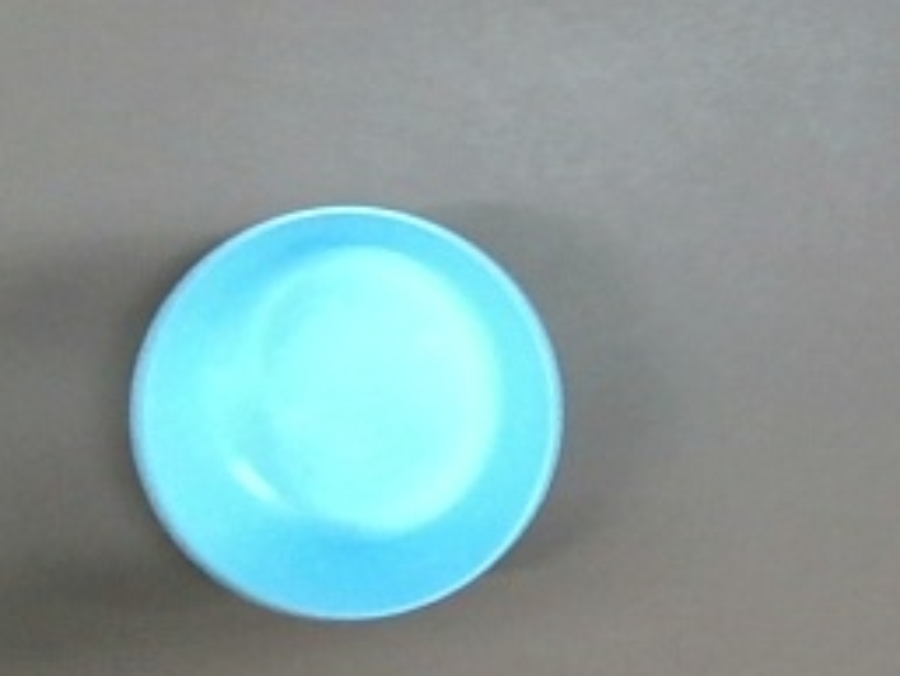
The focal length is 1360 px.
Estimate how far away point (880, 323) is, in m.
0.449
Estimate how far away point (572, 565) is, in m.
0.450
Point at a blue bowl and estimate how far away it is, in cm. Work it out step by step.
Location: (344, 394)
Edges: (131, 413), (562, 413)
Apparent size = 562 - 131 = 431 px
True size ~ 12.9 cm
Distance = focal length * true size / apparent size = 1360 * 12.9 / 431 = 40.7 cm
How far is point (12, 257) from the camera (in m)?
0.414
